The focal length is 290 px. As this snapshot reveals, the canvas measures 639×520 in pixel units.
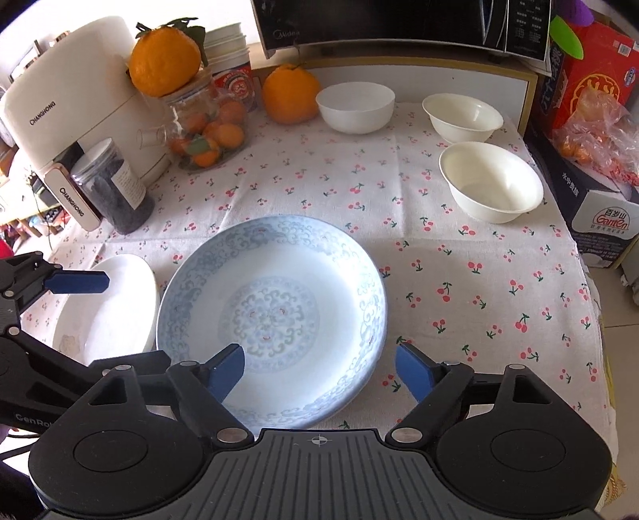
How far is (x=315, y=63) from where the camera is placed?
0.41 metres

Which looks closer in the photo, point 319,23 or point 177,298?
point 177,298

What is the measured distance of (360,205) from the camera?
1.019ft

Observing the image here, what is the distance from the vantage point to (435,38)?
0.31 metres

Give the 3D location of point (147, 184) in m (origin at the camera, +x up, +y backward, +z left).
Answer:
(0.143, -0.394, 0.269)

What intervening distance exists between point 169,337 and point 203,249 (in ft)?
0.27

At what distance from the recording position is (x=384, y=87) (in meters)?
0.37

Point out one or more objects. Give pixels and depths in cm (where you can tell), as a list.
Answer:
- blue-patterned plate (271,315): 23.4 cm
- white appliance (60,107)
- white plate (107,315): 28.0 cm
- cherry-print tablecloth (459,272): 24.9 cm

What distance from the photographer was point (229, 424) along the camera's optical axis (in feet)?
0.20

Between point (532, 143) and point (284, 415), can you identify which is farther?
point (532, 143)

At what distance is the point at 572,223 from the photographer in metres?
0.45

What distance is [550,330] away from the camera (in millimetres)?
200

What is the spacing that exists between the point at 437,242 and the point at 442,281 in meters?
0.04

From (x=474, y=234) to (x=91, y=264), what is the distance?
0.48m

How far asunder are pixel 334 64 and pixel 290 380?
48.0cm

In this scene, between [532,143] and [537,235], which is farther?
[532,143]

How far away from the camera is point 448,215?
0.29 m

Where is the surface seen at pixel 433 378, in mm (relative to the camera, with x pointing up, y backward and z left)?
(-37, -98, -41)
